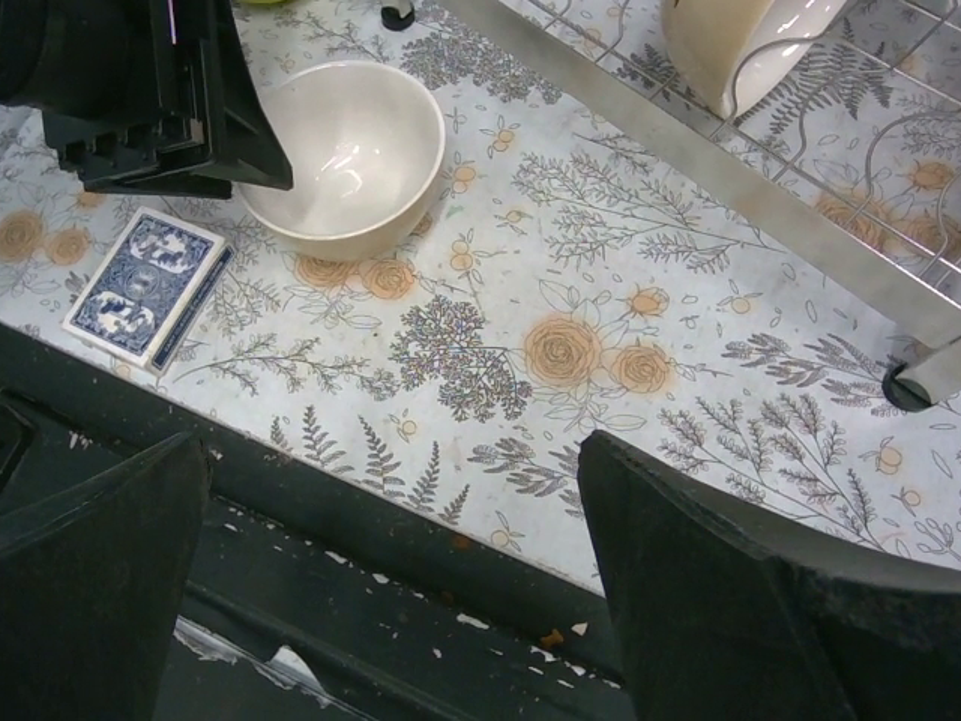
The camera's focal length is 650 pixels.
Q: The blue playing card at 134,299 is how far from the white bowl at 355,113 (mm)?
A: 168
